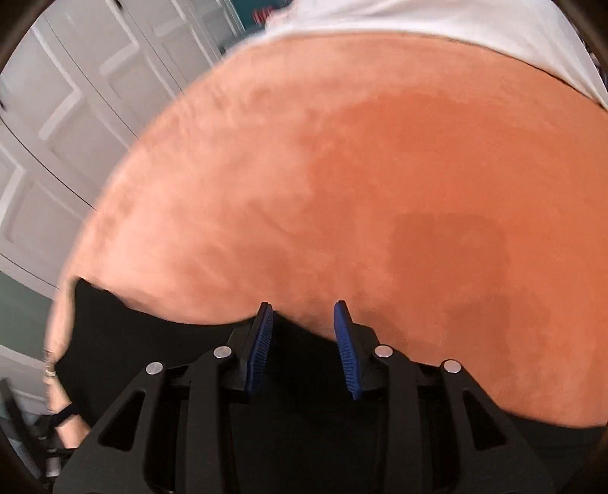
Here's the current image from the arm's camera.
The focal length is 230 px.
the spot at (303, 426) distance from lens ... 92 millimetres
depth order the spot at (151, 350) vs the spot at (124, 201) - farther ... the spot at (124, 201)
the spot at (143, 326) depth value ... 137 millimetres
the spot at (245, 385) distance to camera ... 65 millimetres
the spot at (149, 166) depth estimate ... 277 millimetres
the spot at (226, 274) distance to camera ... 150 millimetres
